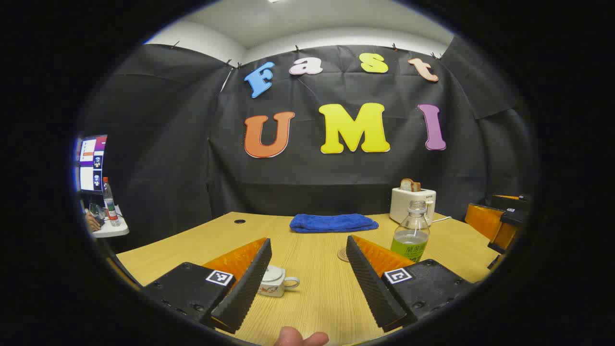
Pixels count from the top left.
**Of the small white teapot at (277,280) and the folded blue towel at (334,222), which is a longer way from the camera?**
The folded blue towel sits farther back.

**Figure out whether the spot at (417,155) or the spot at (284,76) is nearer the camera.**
the spot at (417,155)

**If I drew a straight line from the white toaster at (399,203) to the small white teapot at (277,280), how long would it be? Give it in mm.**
They're about 526 millimeters apart.

